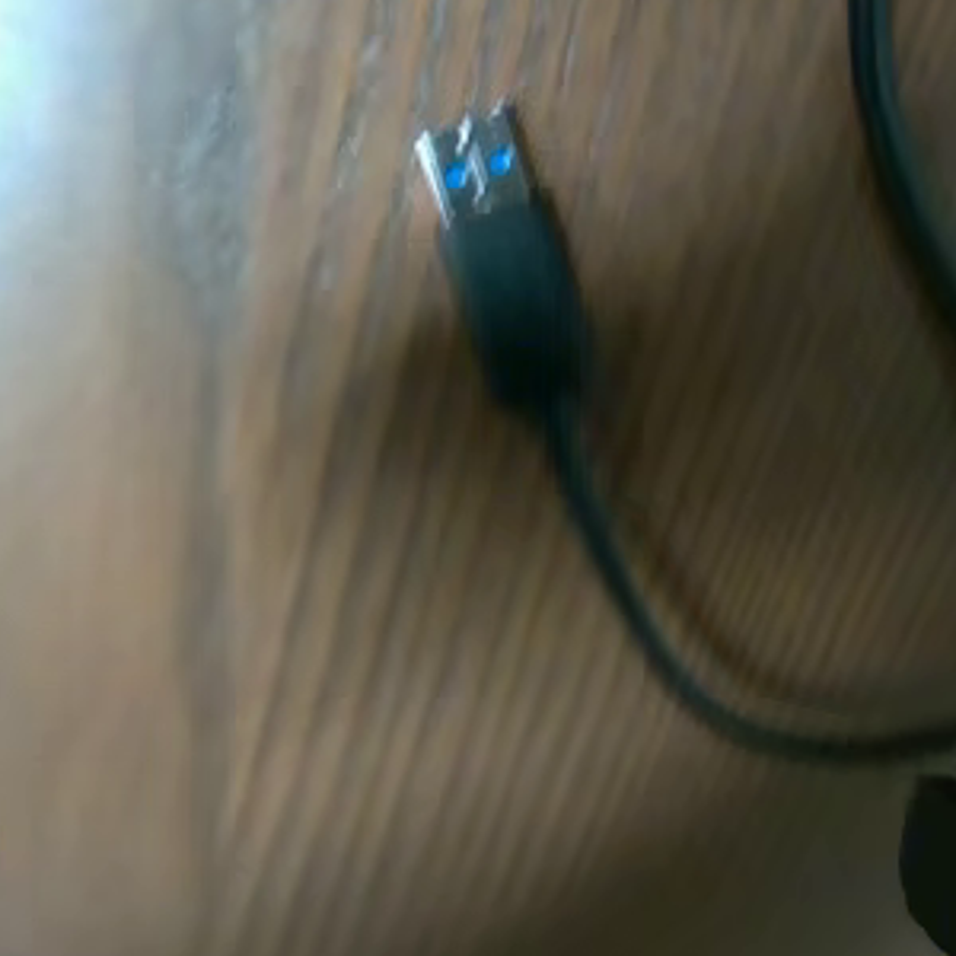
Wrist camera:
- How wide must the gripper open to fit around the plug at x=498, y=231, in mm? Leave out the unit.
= 16
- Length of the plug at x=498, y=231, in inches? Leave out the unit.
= 1.7
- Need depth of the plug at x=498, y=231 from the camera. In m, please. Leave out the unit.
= 0.143
